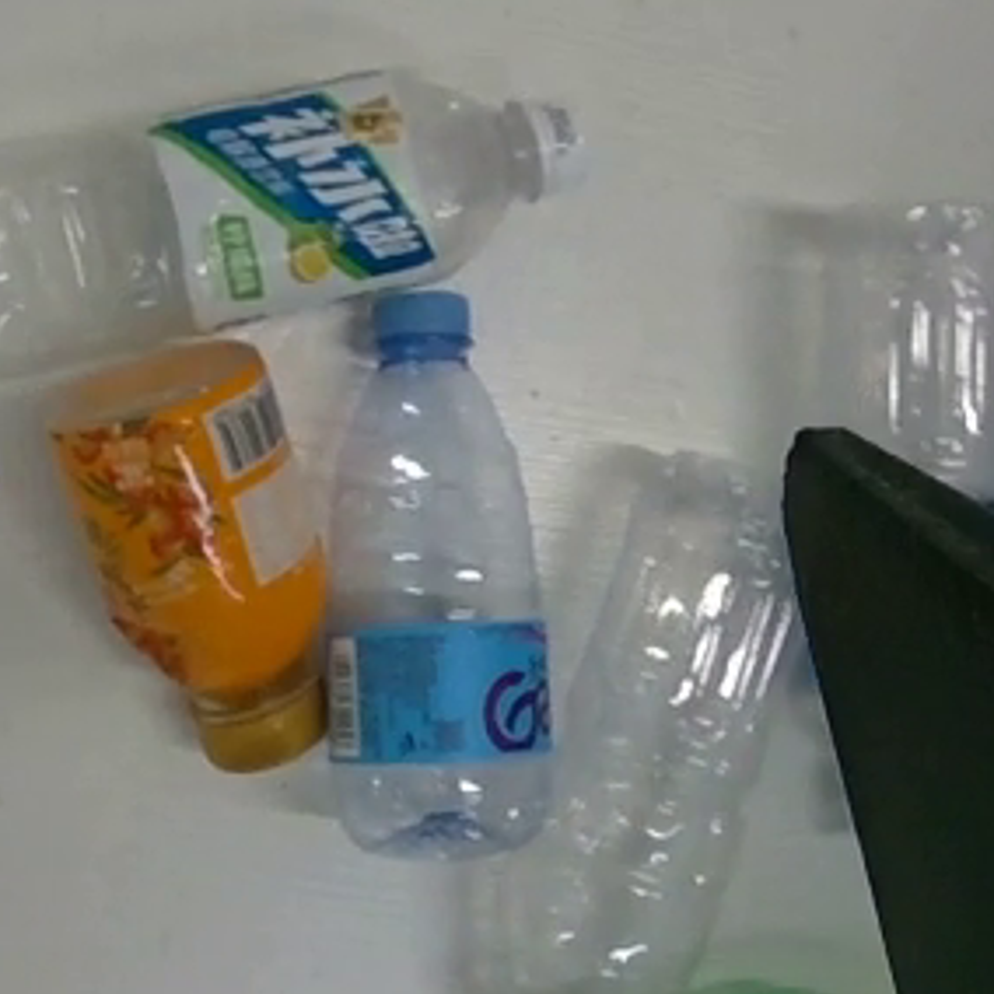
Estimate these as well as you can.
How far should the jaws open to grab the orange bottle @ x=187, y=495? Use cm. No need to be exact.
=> 6cm
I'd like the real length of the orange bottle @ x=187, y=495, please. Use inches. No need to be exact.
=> 5in
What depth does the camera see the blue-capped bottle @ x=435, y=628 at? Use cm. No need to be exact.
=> 38cm
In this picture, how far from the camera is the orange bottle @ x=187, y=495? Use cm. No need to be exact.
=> 36cm
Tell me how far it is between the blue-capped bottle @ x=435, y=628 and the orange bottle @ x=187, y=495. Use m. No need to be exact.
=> 0.08m
